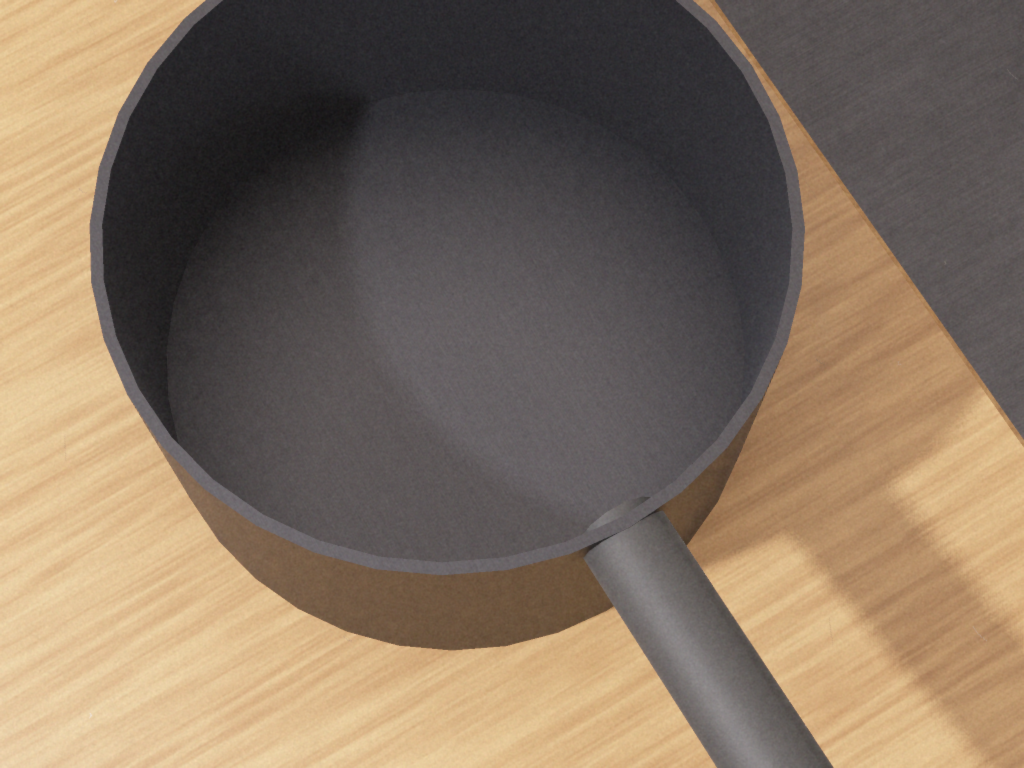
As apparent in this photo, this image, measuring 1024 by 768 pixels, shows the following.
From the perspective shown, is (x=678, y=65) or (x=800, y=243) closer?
(x=800, y=243)

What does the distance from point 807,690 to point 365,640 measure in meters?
0.118

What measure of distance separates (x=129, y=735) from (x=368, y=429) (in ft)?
0.338

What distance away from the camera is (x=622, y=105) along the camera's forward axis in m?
0.641

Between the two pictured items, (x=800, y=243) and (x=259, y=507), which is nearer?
(x=800, y=243)

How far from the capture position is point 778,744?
50.3 centimetres

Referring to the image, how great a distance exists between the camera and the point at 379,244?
64.9 cm

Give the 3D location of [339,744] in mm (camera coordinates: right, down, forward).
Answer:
(-45, 94, 609)

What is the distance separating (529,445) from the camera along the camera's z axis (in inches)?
24.81

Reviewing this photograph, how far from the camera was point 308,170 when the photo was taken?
0.656 meters

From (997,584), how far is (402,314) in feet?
0.581

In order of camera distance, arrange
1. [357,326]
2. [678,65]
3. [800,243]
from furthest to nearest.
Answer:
1. [357,326]
2. [678,65]
3. [800,243]

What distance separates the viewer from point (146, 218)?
1.958 ft

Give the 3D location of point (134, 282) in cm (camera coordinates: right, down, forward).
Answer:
(-9.6, -2.6, 59.2)

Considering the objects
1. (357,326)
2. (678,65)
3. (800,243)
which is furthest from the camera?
(357,326)

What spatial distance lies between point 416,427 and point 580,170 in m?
0.088

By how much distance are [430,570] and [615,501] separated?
0.110m

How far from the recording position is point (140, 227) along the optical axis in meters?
0.593

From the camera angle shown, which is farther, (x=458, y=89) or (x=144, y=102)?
(x=458, y=89)

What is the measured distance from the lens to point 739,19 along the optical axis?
1.427 m

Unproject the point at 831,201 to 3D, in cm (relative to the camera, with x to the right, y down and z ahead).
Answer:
(9.0, -5.2, 65.7)

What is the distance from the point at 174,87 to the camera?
0.580 metres

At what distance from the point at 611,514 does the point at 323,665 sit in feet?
0.393
